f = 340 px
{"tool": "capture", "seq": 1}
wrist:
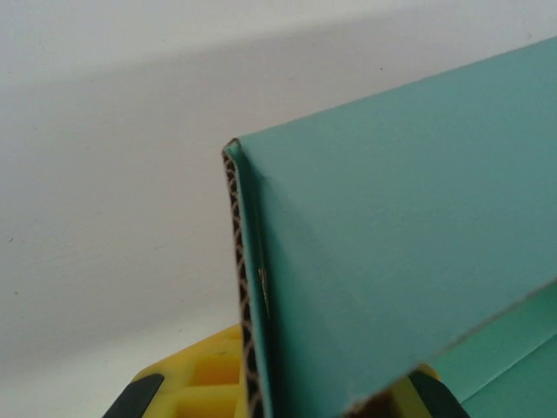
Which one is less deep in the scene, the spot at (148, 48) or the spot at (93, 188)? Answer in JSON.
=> {"result": "spot at (93, 188)"}
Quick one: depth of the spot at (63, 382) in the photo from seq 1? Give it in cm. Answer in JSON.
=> {"result_cm": 14.2}
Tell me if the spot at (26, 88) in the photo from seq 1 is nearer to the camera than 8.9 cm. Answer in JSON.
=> {"result": false}
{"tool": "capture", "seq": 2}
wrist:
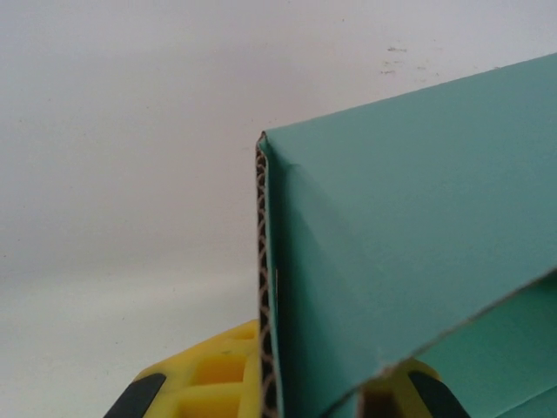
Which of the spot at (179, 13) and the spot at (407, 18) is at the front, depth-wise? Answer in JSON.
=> {"result": "spot at (179, 13)"}
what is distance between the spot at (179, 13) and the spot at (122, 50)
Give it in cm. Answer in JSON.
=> {"result_cm": 5.9}
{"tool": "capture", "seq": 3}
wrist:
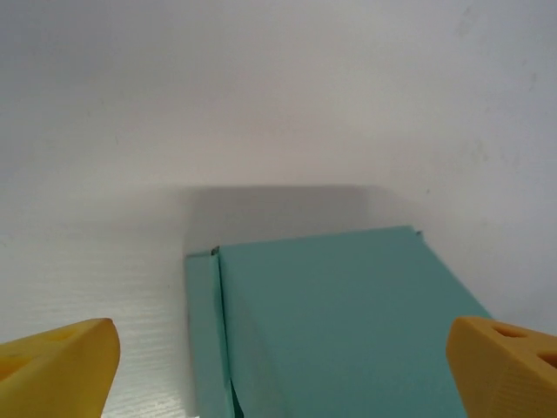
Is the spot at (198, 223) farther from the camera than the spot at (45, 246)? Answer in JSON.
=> {"result": true}
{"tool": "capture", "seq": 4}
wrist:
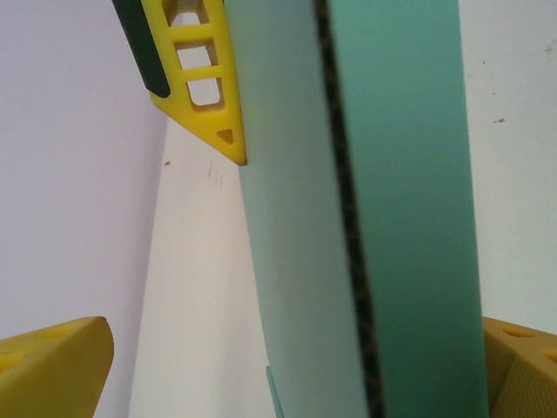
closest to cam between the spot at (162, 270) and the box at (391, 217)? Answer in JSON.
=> {"result": "box at (391, 217)"}
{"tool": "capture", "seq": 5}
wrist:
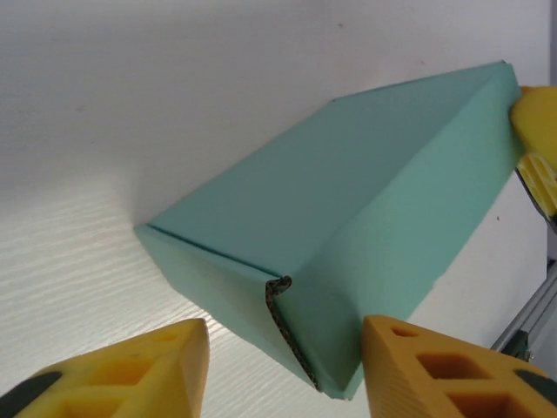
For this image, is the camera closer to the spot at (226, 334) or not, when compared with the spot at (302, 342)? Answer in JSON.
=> {"result": false}
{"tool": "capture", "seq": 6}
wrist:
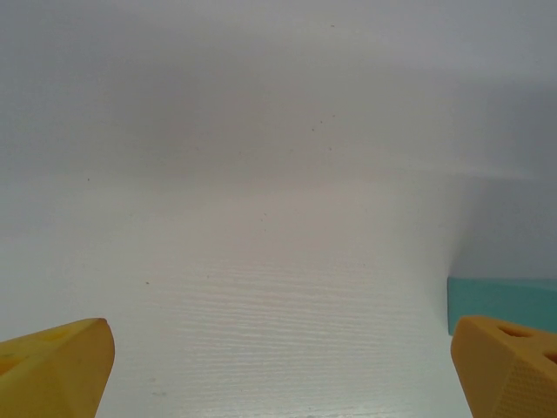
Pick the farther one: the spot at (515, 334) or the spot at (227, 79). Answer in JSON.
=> {"result": "spot at (227, 79)"}
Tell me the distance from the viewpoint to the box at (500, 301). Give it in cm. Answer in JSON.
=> {"result_cm": 21.2}
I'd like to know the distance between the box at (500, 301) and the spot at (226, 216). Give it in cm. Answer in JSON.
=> {"result_cm": 18.0}
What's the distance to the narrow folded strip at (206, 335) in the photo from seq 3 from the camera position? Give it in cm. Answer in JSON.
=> {"result_cm": 18.9}
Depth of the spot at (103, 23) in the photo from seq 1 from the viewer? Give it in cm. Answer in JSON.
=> {"result_cm": 18.7}
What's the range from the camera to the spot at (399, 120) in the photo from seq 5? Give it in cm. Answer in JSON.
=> {"result_cm": 13.9}
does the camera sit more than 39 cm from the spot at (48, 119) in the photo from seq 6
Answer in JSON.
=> {"result": false}
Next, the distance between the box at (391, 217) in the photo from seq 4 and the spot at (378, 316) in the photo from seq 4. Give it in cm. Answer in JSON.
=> {"result_cm": 1.7}
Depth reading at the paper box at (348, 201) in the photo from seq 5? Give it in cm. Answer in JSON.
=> {"result_cm": 9.9}
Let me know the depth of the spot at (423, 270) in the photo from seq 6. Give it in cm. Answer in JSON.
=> {"result_cm": 24.0}
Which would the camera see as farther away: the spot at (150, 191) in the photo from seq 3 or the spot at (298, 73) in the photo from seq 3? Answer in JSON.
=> {"result": "spot at (298, 73) in the photo from seq 3"}
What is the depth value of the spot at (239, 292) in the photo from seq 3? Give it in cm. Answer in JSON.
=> {"result_cm": 16.3}
